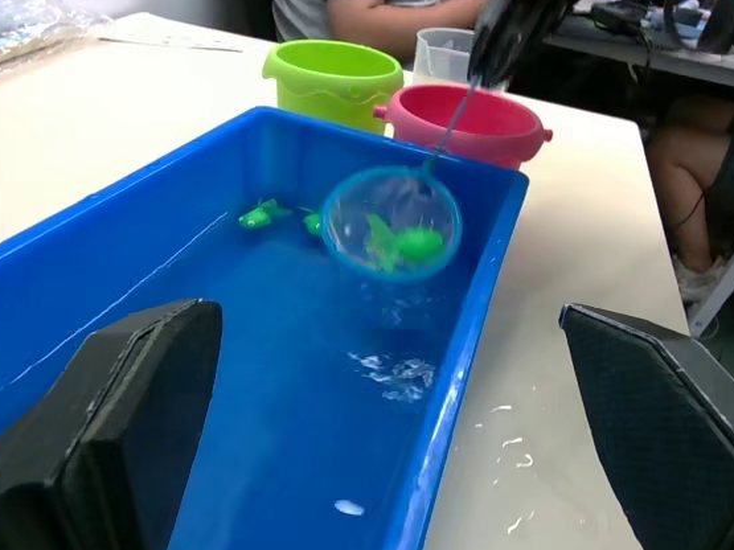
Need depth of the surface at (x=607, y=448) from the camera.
80 mm.
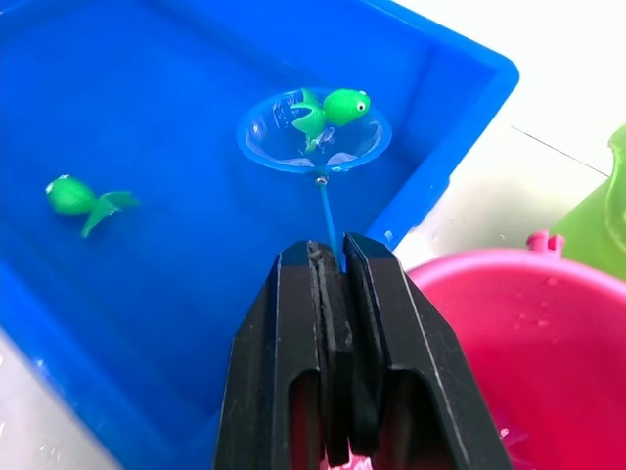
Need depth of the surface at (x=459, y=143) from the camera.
151 mm.
